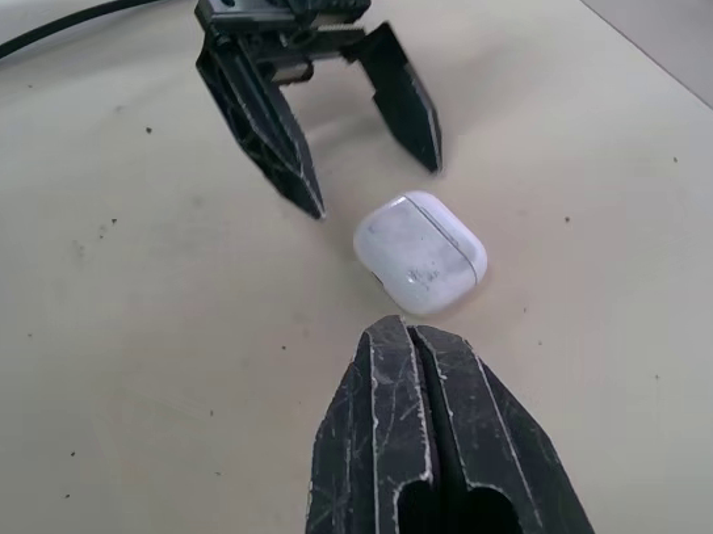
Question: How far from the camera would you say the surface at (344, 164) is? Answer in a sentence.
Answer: In camera coordinates, the surface at (344, 164) has a depth of 246 millimeters.

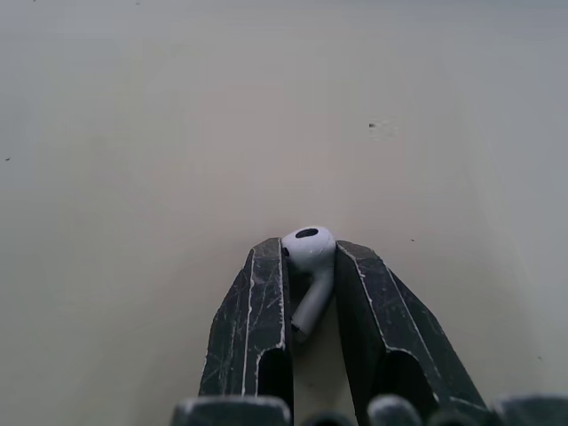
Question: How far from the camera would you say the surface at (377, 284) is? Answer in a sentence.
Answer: In camera coordinates, the surface at (377, 284) has a depth of 71 millimeters.

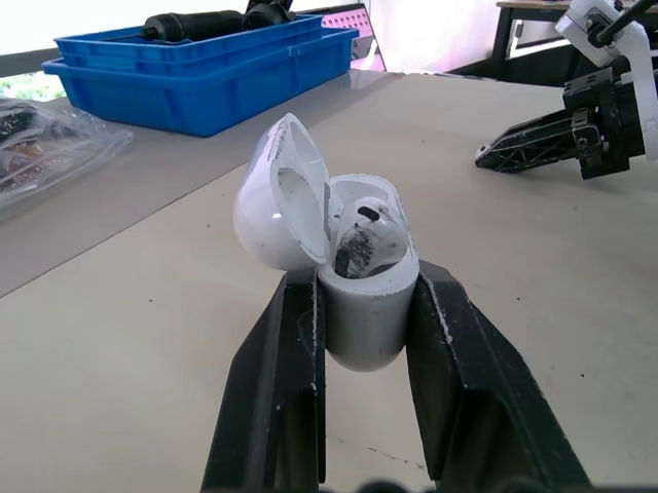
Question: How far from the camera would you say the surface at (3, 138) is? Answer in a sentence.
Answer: In camera coordinates, the surface at (3, 138) has a depth of 293 millimeters.

